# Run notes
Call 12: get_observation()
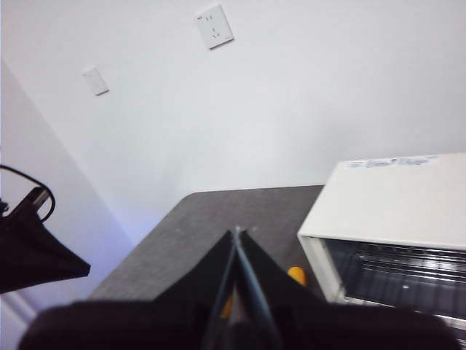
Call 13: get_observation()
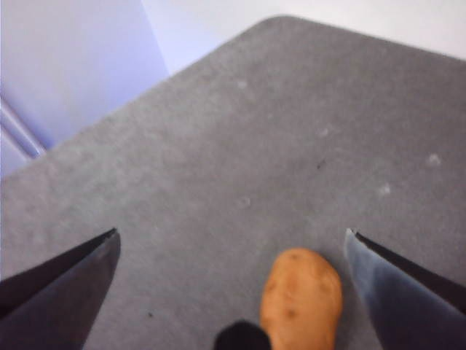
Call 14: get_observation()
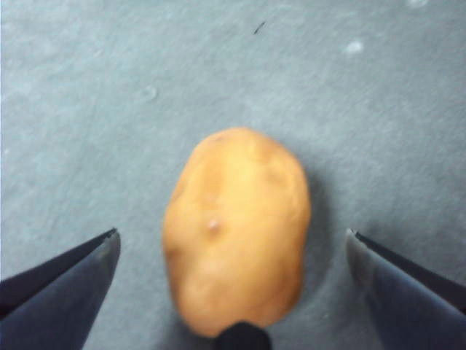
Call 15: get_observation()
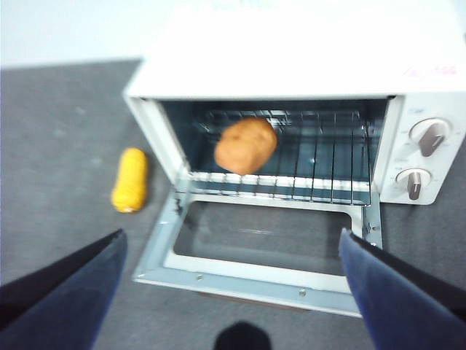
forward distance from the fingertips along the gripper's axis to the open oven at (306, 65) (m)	0.251
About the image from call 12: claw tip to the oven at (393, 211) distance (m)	0.395
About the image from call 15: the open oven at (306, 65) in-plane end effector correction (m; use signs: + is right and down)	[0.072, -0.053]
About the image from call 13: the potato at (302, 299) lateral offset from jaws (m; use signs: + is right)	0.048
